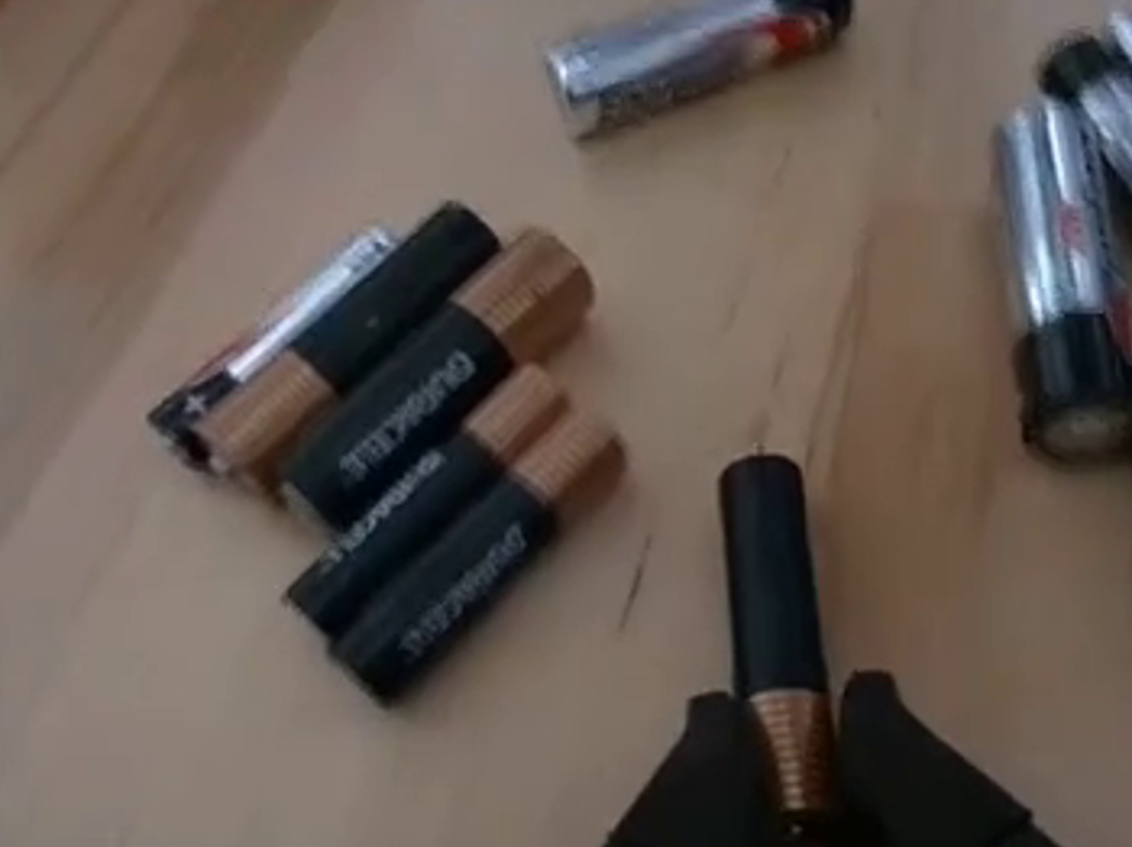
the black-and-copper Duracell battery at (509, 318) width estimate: 0.5 inches
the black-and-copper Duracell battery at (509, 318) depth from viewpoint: 5.4 inches
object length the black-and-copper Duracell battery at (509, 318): 1.9 inches
